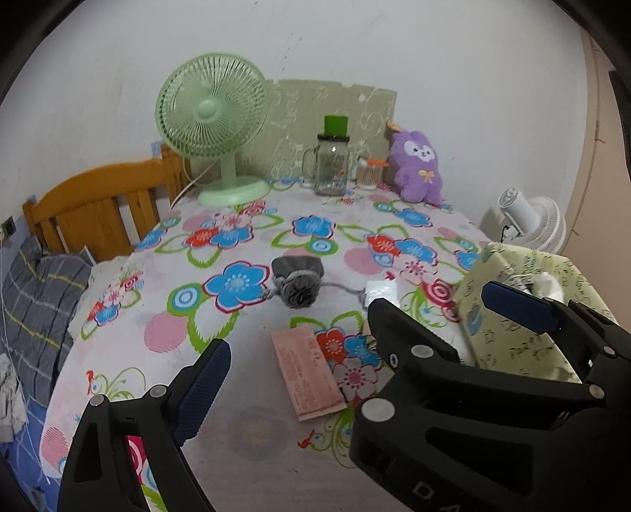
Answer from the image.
what's the gap in depth from the spot at pixel x=435, y=259 to the spot at pixel x=284, y=203
[cm] -> Roughly 13.2 cm
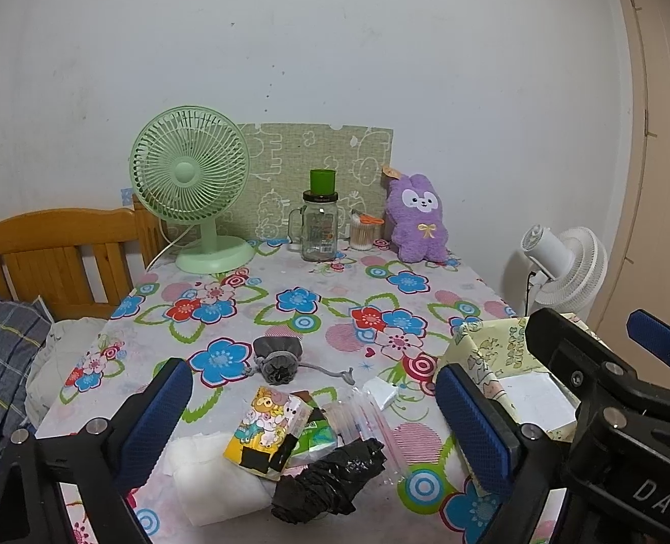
what's the gap in depth from the spot at pixel x=547, y=321 to the spot at pixel x=173, y=480
[cm] -> Roughly 11.4 cm
